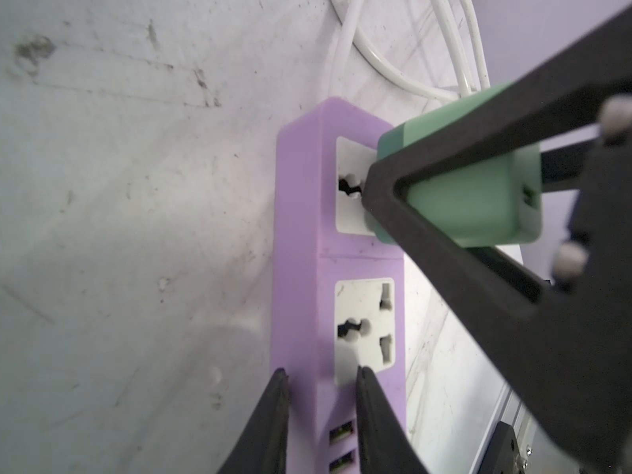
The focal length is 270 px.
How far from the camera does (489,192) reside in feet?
0.22

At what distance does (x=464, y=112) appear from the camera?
0.236 ft

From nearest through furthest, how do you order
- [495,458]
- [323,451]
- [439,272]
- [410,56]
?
[439,272]
[323,451]
[410,56]
[495,458]

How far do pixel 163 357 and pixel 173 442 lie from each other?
0.088ft

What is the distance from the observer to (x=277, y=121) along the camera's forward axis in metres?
0.12

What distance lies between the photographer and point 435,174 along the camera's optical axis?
0.253 feet

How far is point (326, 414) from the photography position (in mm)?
87

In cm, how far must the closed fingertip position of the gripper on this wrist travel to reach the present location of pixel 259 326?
3.3

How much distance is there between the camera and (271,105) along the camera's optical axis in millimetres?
117

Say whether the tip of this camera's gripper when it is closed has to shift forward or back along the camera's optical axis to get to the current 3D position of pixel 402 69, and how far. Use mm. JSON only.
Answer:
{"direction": "forward", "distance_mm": 83}

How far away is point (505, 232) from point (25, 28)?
137 mm

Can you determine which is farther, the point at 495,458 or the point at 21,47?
the point at 495,458

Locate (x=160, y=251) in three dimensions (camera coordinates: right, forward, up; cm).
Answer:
(-5.2, 9.0, -0.4)

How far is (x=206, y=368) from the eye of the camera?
0.10m

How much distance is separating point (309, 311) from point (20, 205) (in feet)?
0.27

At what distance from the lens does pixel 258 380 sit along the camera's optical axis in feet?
0.36

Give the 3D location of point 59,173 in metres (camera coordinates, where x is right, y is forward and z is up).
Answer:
(-0.072, 0.077, 0.017)

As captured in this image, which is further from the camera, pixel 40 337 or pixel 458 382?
pixel 458 382

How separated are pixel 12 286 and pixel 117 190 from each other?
33 millimetres

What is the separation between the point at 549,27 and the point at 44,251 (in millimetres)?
420

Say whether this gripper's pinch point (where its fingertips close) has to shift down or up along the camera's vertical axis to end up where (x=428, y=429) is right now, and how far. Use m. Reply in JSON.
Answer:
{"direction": "down", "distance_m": 0.070}

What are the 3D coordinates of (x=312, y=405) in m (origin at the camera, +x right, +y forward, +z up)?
(-0.001, 0.087, -0.051)

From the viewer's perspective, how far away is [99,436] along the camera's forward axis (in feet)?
0.26

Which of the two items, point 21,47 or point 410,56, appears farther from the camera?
point 410,56

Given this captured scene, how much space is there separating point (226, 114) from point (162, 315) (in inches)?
2.85

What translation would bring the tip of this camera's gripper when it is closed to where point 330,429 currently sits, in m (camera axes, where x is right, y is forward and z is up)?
(0.003, -0.007, -0.009)

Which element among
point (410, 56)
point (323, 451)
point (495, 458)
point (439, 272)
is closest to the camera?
point (439, 272)
